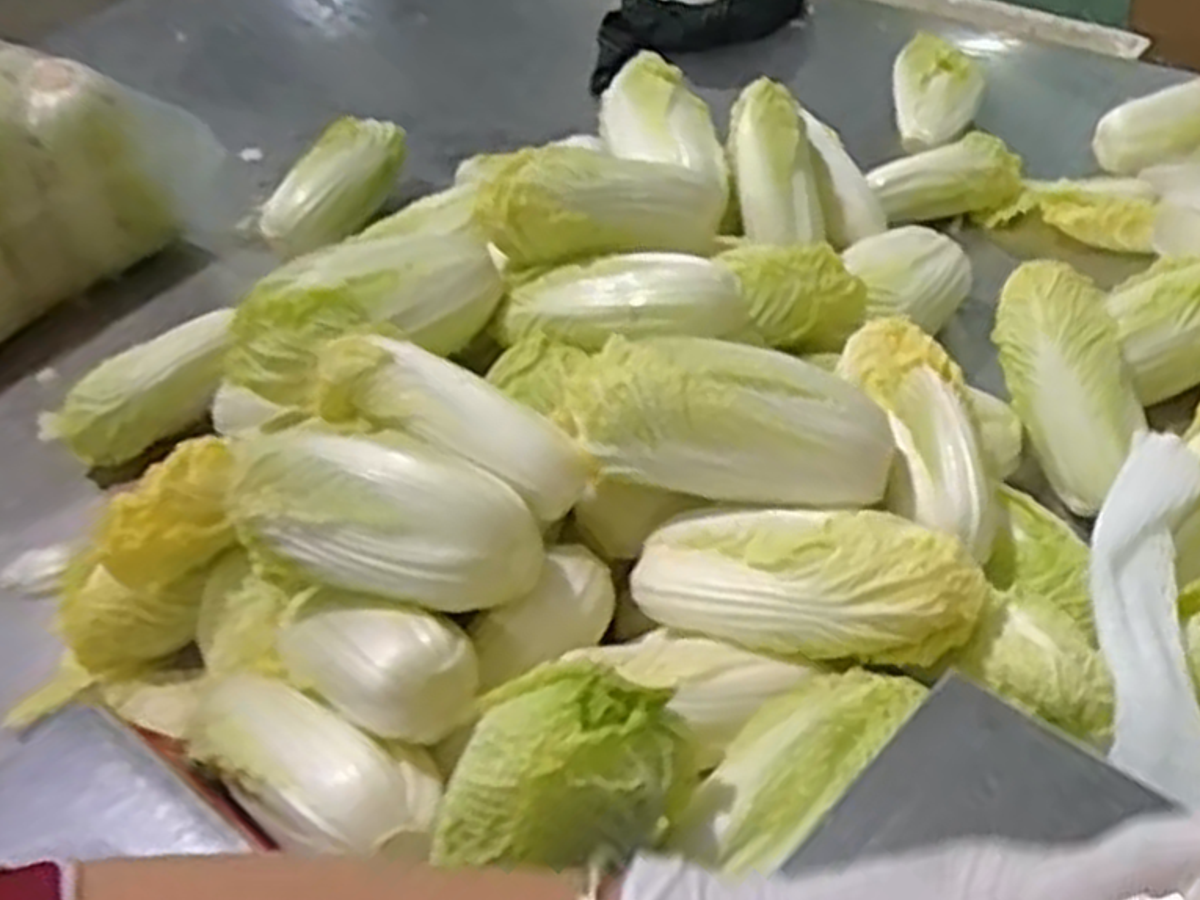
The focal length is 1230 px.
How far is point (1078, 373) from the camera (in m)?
0.708
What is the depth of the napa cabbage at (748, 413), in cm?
61.3
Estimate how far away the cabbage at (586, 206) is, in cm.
75.6
